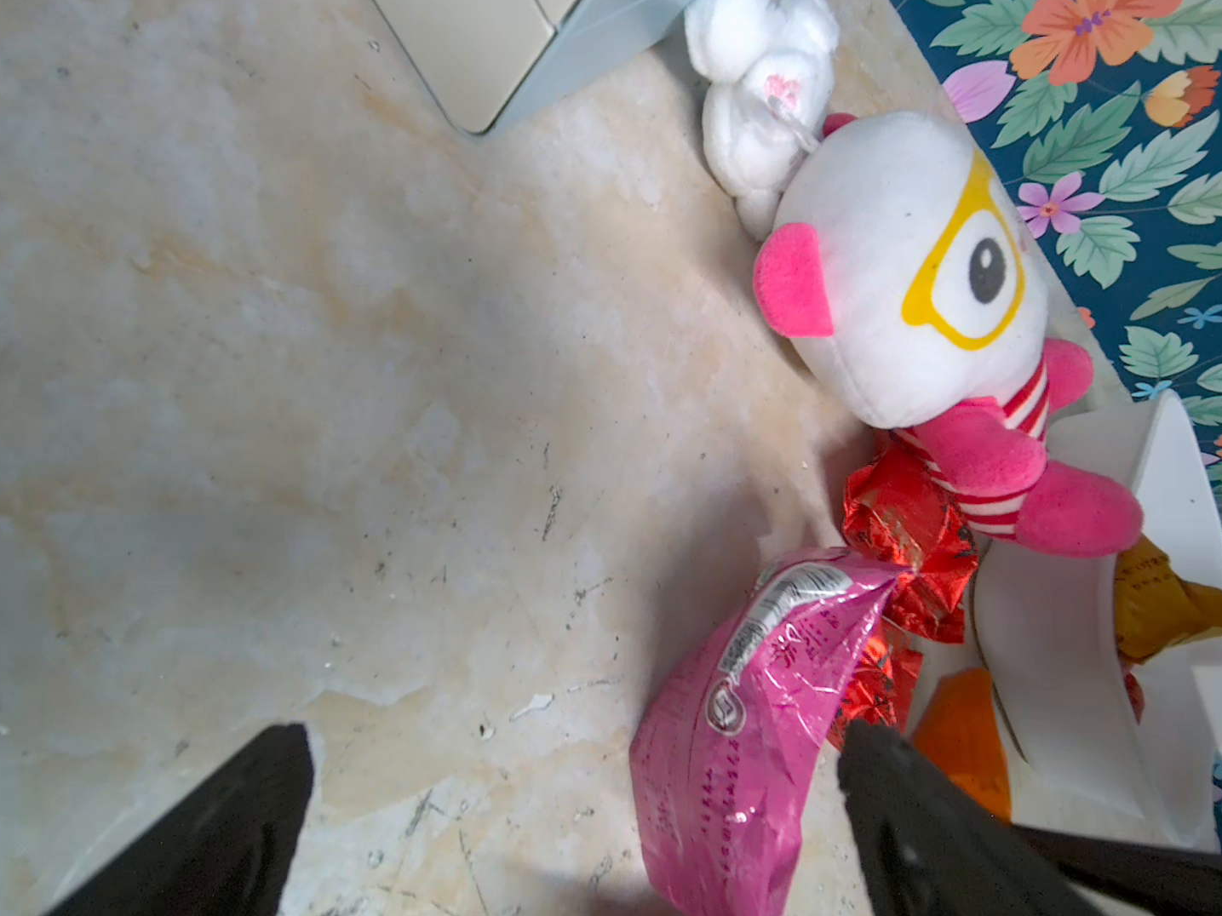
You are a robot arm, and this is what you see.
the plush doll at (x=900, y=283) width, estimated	0.085m
